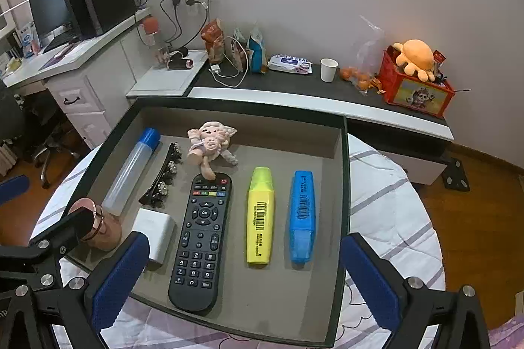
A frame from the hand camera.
1. In a left-right mirrored copy of the photo, which side of the black remote is the blue highlighter seen at column 302, row 213 on, left or right?
A. right B. left
B. left
2. Which of the image's two halves, left or right, should you print if you want the white charger in the print?
A. left B. right
A. left
3. Pushing the white charger in a straight line until it touches the blue highlighter seen at column 302, row 213: which way does the white charger travel in the camera's view, left or right?
A. right B. left
A. right
4. If the photo were rotated 90 degrees clockwise, which would be further left: the yellow highlighter seen at column 261, row 194 or the black remote?
A. the yellow highlighter B. the black remote
B. the black remote
